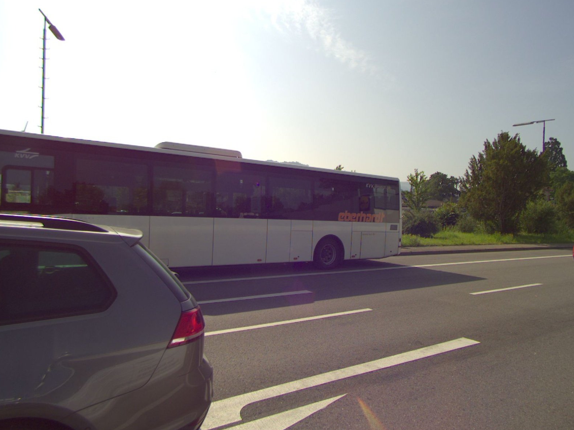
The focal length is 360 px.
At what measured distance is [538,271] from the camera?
11.1m

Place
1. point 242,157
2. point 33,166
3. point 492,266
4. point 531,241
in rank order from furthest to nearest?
1. point 531,241
2. point 492,266
3. point 242,157
4. point 33,166

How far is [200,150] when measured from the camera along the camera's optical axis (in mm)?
8760

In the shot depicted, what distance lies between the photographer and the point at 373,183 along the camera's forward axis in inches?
470

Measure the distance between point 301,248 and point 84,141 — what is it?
6.02 metres

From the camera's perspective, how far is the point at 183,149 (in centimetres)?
850

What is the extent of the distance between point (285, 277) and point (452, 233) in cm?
1937

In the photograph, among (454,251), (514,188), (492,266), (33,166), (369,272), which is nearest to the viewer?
(33,166)

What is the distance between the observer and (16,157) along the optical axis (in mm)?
6700

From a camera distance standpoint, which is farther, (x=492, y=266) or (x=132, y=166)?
(x=492, y=266)

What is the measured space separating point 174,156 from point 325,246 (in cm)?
533

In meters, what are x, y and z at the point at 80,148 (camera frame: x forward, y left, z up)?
(7.27, 4.25, 1.32)

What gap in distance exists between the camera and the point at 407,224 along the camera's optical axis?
23.8m

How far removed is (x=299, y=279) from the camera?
8541 mm

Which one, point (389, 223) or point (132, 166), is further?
point (389, 223)

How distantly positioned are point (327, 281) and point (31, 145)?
22.2 ft

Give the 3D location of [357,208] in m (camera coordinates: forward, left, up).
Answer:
(11.40, -2.22, 0.18)

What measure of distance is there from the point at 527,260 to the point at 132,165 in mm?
14515

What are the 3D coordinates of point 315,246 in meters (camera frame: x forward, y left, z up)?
(10.70, -0.86, -0.91)

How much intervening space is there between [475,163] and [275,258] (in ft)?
86.5

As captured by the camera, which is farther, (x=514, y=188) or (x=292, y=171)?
(x=514, y=188)

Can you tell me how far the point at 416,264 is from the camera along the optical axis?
39.6ft

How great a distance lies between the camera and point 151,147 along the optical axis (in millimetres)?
8074
